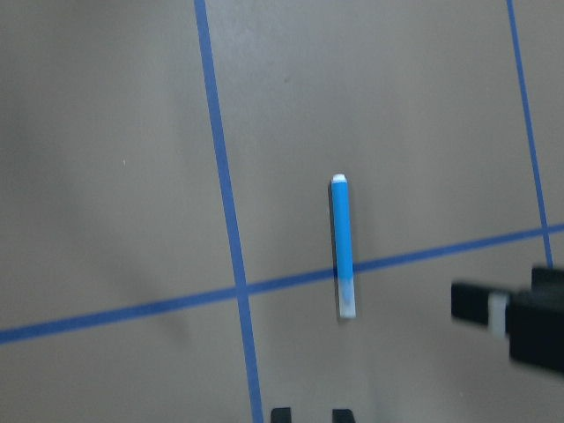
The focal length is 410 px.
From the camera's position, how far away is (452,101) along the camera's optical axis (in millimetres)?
474

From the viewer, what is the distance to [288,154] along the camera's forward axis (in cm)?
39.4

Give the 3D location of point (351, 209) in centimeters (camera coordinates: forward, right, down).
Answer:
(41.5, 7.0, -0.4)

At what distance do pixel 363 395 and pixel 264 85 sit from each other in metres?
0.318

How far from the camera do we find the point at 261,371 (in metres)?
0.369

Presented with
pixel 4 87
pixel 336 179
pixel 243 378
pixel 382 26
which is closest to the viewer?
pixel 4 87

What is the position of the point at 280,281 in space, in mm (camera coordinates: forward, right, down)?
(382, -1, 64)

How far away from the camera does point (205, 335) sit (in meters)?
0.354

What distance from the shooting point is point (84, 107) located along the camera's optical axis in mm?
331

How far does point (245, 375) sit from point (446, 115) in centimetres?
35.5

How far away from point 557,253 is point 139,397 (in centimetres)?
51.4

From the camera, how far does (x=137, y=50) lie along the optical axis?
1.147ft

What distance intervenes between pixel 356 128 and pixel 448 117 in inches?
4.91

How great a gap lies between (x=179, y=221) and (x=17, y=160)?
5.12 inches

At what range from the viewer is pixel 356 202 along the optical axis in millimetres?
418

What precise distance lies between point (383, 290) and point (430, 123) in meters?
0.195

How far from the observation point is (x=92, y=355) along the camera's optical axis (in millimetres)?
321

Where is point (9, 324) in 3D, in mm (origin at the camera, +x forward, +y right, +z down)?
(303, -203, 83)

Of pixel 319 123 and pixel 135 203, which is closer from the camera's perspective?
pixel 135 203

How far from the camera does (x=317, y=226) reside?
400mm

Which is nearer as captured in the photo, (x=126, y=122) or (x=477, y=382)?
(x=126, y=122)

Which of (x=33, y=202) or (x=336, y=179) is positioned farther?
(x=336, y=179)

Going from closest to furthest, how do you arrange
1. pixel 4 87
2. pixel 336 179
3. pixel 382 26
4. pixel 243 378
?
pixel 4 87, pixel 243 378, pixel 336 179, pixel 382 26
